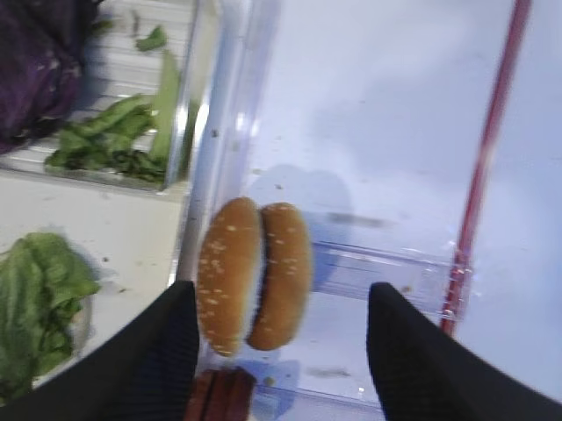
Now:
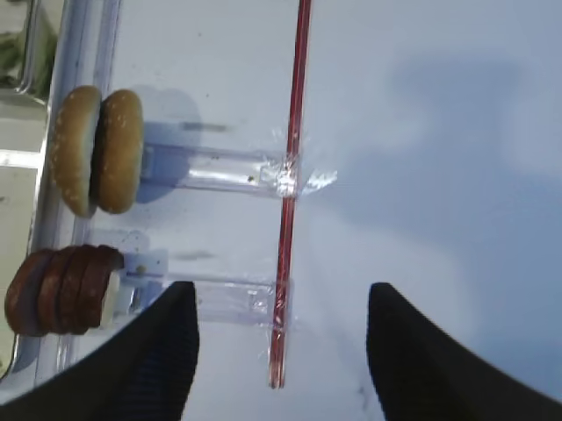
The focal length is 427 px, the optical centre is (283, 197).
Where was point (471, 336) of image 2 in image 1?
out of view
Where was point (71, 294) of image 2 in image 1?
out of view
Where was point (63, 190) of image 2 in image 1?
[213, 343]
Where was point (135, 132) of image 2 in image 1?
[305, 283]
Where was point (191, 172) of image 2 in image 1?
[337, 274]
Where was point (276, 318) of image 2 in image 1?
out of view
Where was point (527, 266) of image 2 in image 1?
out of view
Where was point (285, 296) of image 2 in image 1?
out of view
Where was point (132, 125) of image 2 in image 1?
[301, 274]
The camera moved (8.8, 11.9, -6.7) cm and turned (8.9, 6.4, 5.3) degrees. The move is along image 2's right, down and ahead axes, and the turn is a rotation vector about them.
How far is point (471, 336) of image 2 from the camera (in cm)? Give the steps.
Same point in image 1: out of view, so can't triangulate
Depth by eye ≈ 35.0 cm
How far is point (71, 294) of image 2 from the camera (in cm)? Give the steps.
Same point in image 1: out of view, so can't triangulate
Depth by eye ≈ 28.6 cm
